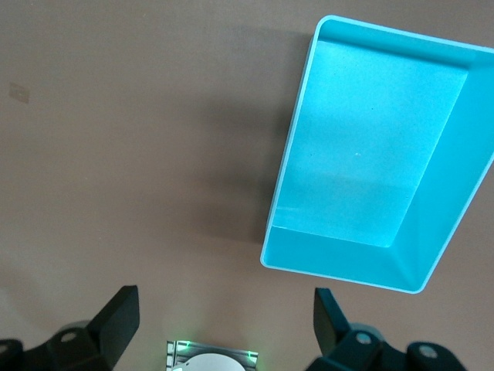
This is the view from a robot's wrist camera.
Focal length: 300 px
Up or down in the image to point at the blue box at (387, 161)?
Up
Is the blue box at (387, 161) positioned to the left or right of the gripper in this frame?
Right
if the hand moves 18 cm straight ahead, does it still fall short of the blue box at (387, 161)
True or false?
True
